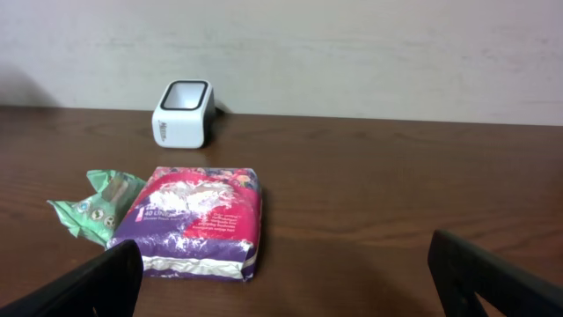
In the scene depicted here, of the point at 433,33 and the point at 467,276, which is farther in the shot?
the point at 433,33

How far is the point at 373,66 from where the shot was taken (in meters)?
0.54

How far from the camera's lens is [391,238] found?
31.8 centimetres

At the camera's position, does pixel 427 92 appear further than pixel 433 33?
Yes

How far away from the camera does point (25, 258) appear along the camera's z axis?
0.30 metres

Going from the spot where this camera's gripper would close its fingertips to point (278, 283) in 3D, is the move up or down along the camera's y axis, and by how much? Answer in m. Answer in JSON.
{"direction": "down", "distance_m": 0.085}

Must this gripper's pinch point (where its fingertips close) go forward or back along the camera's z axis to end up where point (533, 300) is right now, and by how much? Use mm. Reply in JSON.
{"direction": "back", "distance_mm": 37}

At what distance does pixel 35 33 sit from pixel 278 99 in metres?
0.52

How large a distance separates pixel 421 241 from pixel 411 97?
0.34 metres

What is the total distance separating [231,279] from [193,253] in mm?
45

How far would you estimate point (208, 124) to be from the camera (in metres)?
0.50

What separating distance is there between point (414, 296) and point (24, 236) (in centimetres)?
42.2

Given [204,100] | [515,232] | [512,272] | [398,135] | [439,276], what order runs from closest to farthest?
[512,272] < [439,276] < [515,232] < [204,100] < [398,135]

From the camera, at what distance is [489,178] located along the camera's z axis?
415 millimetres

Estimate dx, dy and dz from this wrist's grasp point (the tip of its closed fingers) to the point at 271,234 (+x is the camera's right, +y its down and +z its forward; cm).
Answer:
(-0.8, 5.3, 23.0)

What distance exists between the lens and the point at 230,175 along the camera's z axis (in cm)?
32.5

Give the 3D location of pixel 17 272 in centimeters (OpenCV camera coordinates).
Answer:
(-26.2, 11.5, 28.3)

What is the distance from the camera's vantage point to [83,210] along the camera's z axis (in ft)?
0.95

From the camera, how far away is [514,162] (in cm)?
45.0

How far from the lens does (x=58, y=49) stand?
0.60 m

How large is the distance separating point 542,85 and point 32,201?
0.85 meters

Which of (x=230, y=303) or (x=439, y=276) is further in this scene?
(x=230, y=303)

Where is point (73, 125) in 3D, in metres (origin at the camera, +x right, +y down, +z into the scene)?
(-0.422, -0.065, 0.581)

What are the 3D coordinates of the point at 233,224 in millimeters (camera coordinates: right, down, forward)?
(-41, 61, 260)

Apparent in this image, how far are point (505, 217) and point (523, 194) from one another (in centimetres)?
7.2

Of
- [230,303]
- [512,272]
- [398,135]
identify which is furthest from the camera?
[398,135]

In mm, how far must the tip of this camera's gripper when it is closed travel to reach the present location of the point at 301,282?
198
